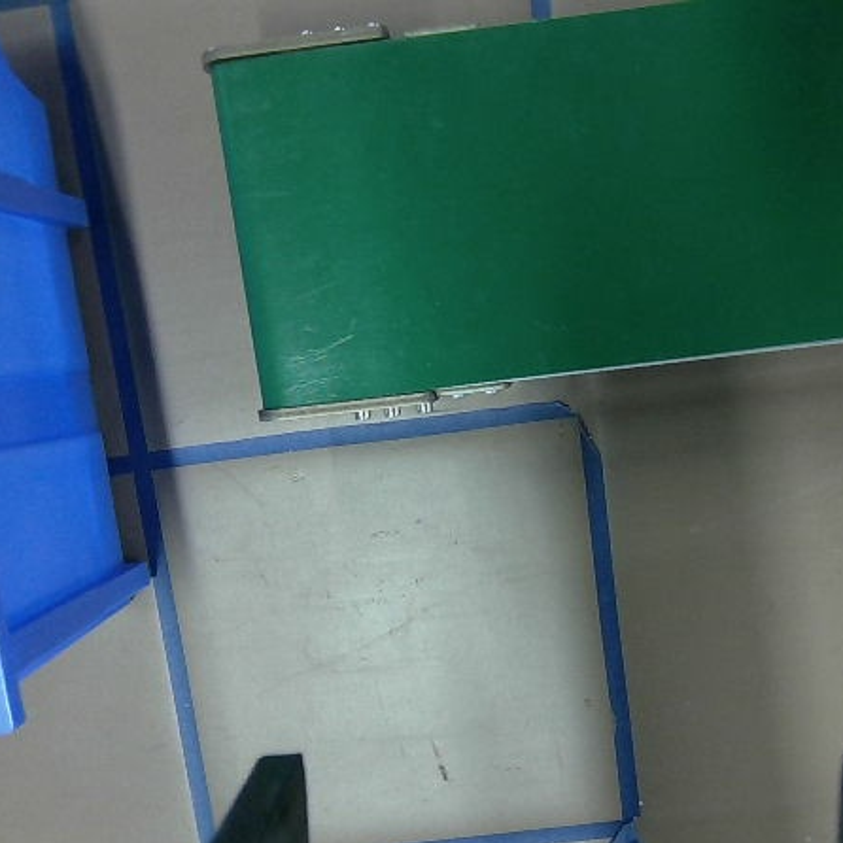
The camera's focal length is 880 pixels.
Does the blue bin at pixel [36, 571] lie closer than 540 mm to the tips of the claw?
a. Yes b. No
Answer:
a
